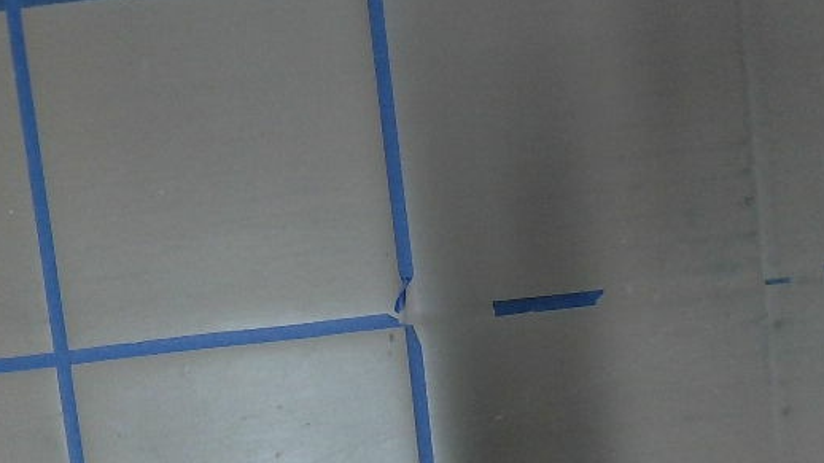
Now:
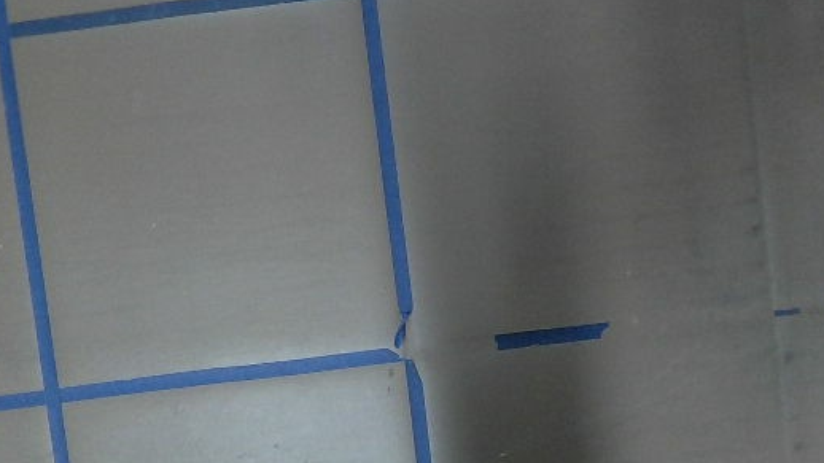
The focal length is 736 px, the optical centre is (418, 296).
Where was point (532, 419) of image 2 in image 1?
[528, 383]
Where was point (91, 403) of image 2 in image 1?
[100, 365]
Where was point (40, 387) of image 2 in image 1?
[50, 349]
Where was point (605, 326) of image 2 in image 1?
[600, 293]
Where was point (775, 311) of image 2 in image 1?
[766, 279]
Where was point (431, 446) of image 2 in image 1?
[430, 408]
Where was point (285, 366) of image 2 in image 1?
[288, 330]
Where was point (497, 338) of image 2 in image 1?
[494, 304]
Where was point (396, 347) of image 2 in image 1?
[397, 312]
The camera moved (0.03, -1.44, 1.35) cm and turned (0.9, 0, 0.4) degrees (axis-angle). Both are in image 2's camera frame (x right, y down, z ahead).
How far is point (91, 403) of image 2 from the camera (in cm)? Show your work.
Match in image 1: (100, 365)
Lens distortion: small
Corrected for the turn = (100, 365) rotated by (-0.9, 0, -0.4) degrees = (100, 379)
Parallax in y = 379 - 403 = -24 px
Pixels from centre = 379 - 296 = 83 px
Depth = (focal length * move down - pixels from centre * move ahead) / parallax = (736 * (-1.44) - 83 * 1.35) / (-24) = (-1059.84 - 112.05) / (-24) = -1171.89 / (-24) = 48.8 cm
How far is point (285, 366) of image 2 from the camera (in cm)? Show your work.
Match in image 1: (288, 330)
Lens distortion: small
Corrected for the turn = (288, 330) rotated by (-0.9, 0, -0.4) degrees = (288, 343)
Parallax in y = 343 - 366 = -23 px
Pixels from centre = 343 - 296 = 47 px
Depth = (focal length * move down - pixels from centre * move ahead) / parallax = (736 * (-1.44) - 47 * 1.35) / (-23) = (-1059.84 - 63.45) / (-23) = -1123.29 / (-23) = 48.8 cm
